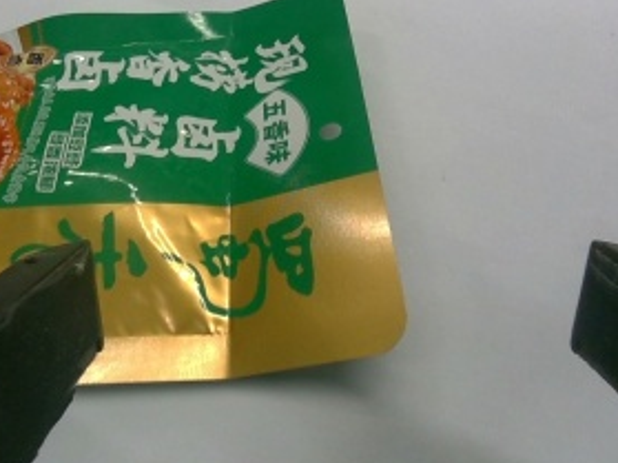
Q: Depth estimate for the surface at (12, 213), please. Use mm. Number only.
A: 158
Q: How far does the camera sit from the surface at (486, 450) in mm? Number only.
A: 143
Q: Depth estimate for the surface at (459, 178), please. Use mm. Number only.
A: 196
Q: Tell me how far into the scene the surface at (309, 67) sits, measured from the camera. Use mm. Number only.
A: 191
Q: Give me the depth of the surface at (169, 78). Use mm. Number only.
A: 194
Q: Estimate the true distance between the surface at (12, 213) and the surface at (486, 450). Use mm. Number only.
A: 168
Q: What's the as-the-crow-flies distance from the surface at (169, 78) to the surface at (202, 78) in mm? Number only.
A: 13
